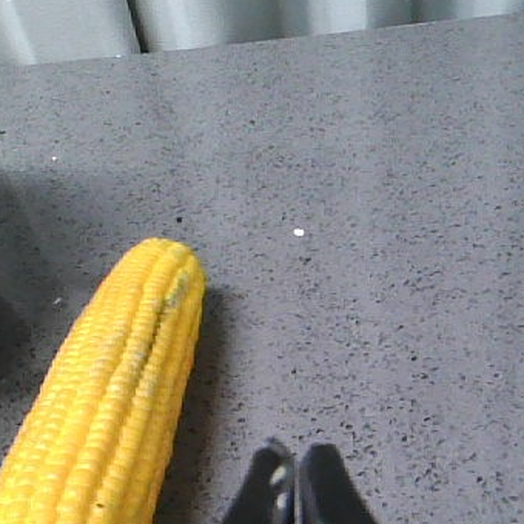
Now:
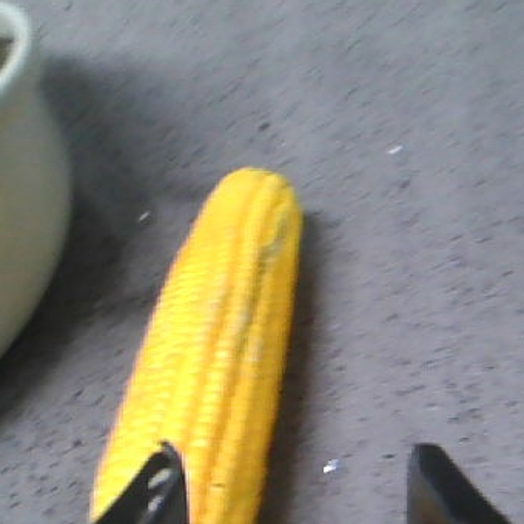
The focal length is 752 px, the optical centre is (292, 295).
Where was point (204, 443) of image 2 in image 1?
[88, 466]
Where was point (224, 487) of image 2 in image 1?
[106, 508]
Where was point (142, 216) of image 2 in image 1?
[55, 301]
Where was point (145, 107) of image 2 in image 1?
[68, 209]
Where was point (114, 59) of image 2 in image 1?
[42, 172]
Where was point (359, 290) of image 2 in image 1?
[262, 350]
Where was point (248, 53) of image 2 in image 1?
[167, 162]
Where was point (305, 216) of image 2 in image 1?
[214, 288]
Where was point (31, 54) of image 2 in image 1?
out of view
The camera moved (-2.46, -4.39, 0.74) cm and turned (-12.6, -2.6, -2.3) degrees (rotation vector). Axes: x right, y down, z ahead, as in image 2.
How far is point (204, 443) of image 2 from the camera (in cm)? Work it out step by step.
Match in image 1: (88, 466)
Lens distortion: small
With the camera's turn undone = (88, 466) rotated by (12.6, 2.6, 2.3) degrees = (125, 290)
Disparity in y = 290 - 443 = -153 px
Pixels from centre = 290 - 295 = -5 px
Depth = (focal length × move down - pixels from centre × move ahead) / disparity = (752 × (-4.39) - (-5) × 0.74) / (-153) = (-3301.28 - (-3.7)) / (-153) = -3297.58 / (-153) = 21.6 cm
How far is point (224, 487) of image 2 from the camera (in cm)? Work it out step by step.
Match in image 1: (106, 508)
Lens distortion: small
With the camera's turn undone = (106, 508) rotated by (12.6, 2.6, 2.3) degrees = (143, 329)
Disparity in y = 329 - 487 = -158 px
Pixels from centre = 329 - 295 = 34 px
Depth = (focal length × move down - pixels from centre × move ahead) / disparity = (752 × (-4.39) - 34 × 0.74) / (-158) = (-3301.28 - 25.16) / (-158) = -3326.44 / (-158) = 21.1 cm
